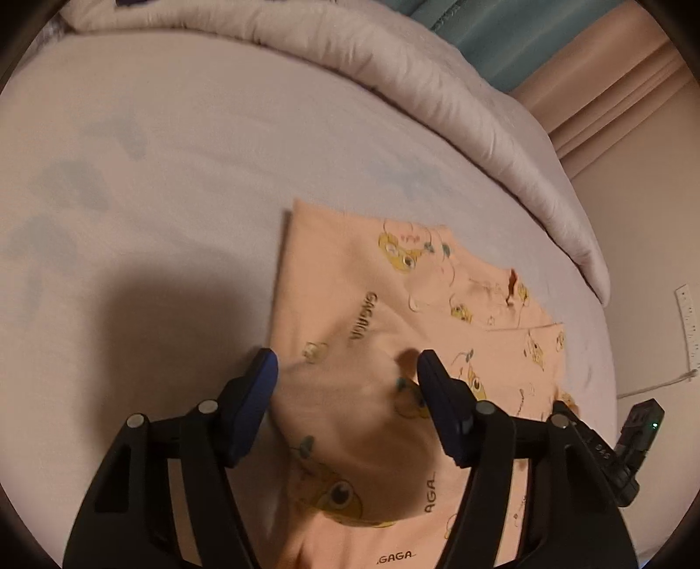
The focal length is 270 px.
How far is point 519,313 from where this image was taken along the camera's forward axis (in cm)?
24.0

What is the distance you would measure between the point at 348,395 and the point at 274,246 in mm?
91

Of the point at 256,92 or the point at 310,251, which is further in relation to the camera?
the point at 256,92

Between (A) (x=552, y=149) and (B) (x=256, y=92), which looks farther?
(A) (x=552, y=149)

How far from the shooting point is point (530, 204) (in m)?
0.354

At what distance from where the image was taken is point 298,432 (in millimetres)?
106

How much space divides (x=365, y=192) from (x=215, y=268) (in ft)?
0.426

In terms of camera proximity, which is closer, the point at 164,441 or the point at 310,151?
the point at 164,441

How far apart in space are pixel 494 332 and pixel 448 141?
253 mm

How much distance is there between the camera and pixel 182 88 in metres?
0.157

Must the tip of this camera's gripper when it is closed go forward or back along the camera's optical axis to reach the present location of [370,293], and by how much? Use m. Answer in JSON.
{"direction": "forward", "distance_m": 0.031}

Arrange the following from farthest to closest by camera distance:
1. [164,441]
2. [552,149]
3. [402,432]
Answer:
[552,149] → [402,432] → [164,441]

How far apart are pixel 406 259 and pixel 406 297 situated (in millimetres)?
31

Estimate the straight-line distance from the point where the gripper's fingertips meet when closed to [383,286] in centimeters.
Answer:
5.5

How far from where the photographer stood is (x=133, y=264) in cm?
10.7

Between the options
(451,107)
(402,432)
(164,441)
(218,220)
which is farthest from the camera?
(451,107)

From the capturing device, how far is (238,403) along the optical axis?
0.074m

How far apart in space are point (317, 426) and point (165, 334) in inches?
3.30

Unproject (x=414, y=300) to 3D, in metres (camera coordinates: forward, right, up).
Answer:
(0.174, 0.043, -0.009)

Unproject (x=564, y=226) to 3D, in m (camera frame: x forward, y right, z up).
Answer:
(0.389, 0.419, 0.116)

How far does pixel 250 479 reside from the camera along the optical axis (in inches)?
3.89

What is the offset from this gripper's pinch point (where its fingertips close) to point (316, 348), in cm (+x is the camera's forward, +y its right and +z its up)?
(0.5, -1.7, 0.3)

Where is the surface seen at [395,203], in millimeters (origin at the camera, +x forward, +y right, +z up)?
(217, 39, 69)

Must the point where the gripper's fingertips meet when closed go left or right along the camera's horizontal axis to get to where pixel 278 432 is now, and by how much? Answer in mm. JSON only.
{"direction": "left", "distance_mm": 33}

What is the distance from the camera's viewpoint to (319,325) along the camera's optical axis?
0.142m

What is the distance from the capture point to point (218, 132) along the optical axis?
16.0cm

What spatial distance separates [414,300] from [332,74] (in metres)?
0.282
